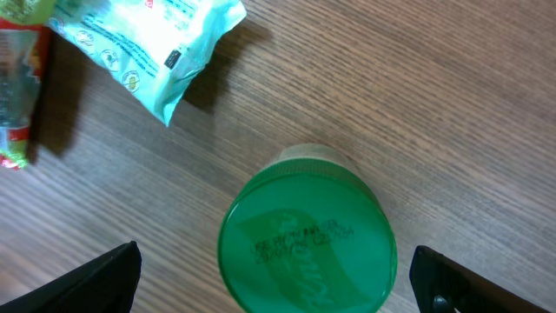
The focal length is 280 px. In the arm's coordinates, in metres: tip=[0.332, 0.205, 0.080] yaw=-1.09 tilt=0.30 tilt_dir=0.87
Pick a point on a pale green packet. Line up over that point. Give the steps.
Pale green packet: at (149, 38)
Going straight down, the gripper lands at: (277, 248)
Error right in the image ≈ -0.079 m
Error up in the image ≈ 0.089 m
Image right, in the arm's axes = (cos(yaw), sin(yaw)) = (cos(-1.09), sin(-1.09)) = (0.462, -0.887)
Image up, in the arm's axes = (-sin(yaw), cos(yaw)) = (0.887, 0.462)
Move = error right * image right + error up * image up = -0.079 * (0.462, -0.887) + 0.089 * (0.887, 0.462) = (0.042, 0.111) m
Target = tip + move = (0.332, 0.205) + (0.042, 0.111) = (0.374, 0.316) m
Length of the move = sqrt(0.042^2 + 0.111^2) = 0.119 m
Already lined up (within 0.02 m)? 0.119 >= 0.02, so no
